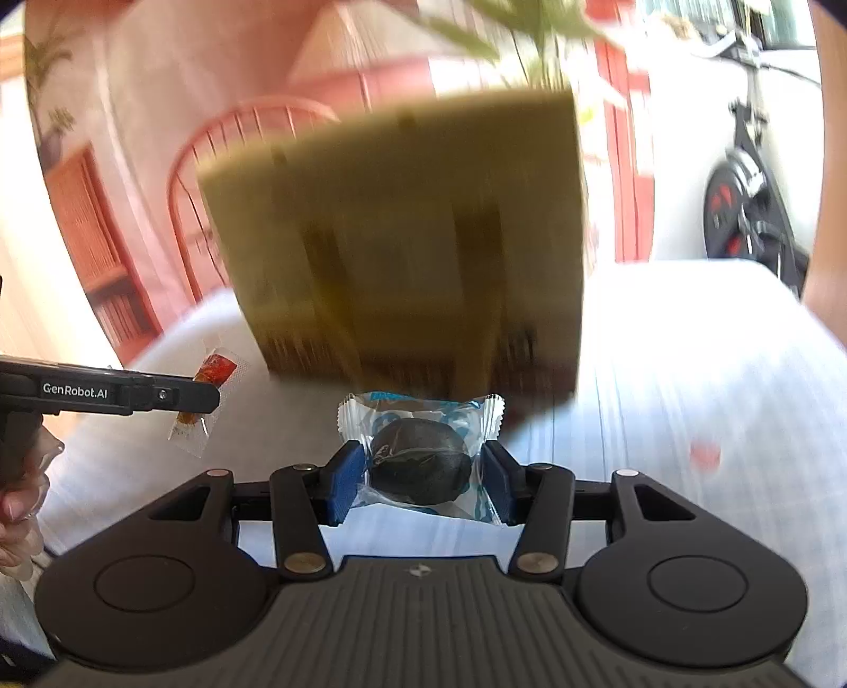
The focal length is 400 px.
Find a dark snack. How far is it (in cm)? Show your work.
Position in the image: (422, 464)
Opposite edges: (371, 454), (471, 470)
Apparent span = √((471 - 371)² + (470 - 454)²) = 101 px
Actual span ≈ 3.5 cm
Distance = focal length × actual span / apparent span = 400 × 3.5 / 101 = 13.9 cm
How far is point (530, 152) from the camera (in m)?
0.188
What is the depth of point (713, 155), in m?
1.120
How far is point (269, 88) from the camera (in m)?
0.498
